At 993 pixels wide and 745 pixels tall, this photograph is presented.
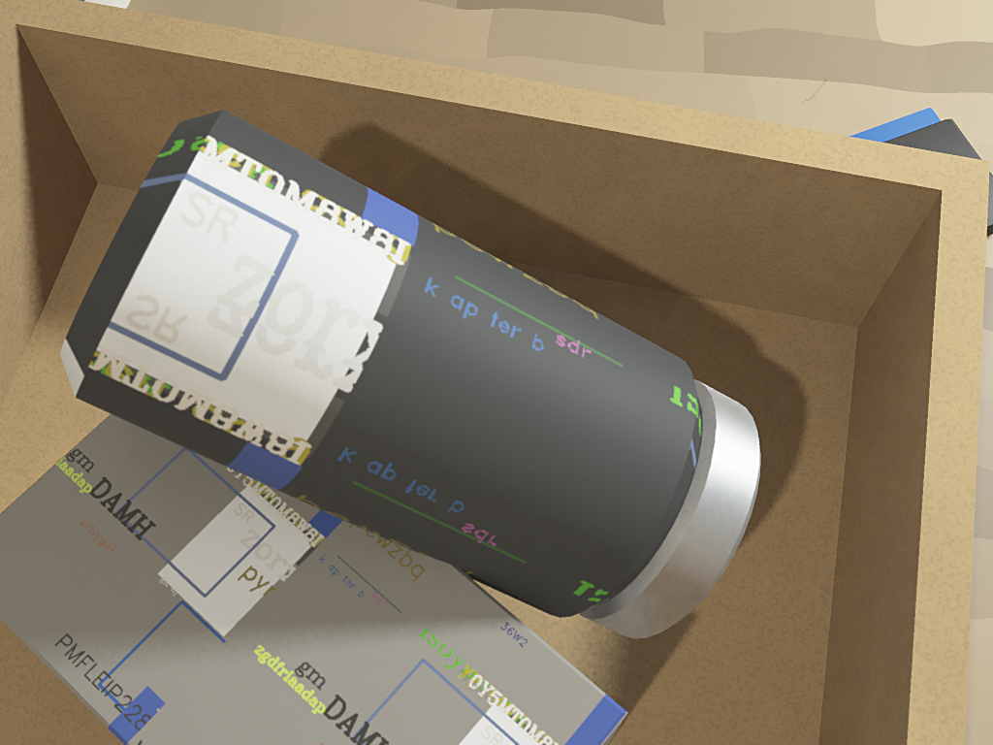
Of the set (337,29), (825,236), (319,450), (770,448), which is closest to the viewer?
(319,450)

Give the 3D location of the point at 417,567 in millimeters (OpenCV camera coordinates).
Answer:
(-16, 40, 241)

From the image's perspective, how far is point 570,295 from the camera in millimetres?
356

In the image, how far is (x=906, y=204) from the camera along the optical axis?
295mm

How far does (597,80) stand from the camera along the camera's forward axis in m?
0.395

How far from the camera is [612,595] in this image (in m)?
0.242

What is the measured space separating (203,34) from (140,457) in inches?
4.69

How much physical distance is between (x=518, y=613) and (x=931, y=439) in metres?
0.116

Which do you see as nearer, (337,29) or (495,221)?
(495,221)

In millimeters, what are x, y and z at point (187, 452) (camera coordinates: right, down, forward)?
(-65, 17, 251)

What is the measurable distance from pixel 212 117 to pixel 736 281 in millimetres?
176

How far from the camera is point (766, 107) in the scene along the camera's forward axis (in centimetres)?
39.1

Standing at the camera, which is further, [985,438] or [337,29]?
[337,29]

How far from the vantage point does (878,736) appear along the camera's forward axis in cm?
25.2

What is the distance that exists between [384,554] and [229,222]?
0.250ft

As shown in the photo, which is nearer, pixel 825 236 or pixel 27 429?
pixel 825 236

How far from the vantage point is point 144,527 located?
24.4 centimetres

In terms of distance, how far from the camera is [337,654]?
0.765 feet

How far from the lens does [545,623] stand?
31.4 cm

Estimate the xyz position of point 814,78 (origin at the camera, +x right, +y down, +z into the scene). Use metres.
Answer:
(0.106, -0.098, 0.396)

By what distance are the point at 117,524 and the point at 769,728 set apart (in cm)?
17.0

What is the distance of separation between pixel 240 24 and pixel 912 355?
0.250 metres

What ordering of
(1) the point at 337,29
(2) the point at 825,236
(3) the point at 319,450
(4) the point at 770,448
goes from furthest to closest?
(1) the point at 337,29 → (4) the point at 770,448 → (2) the point at 825,236 → (3) the point at 319,450
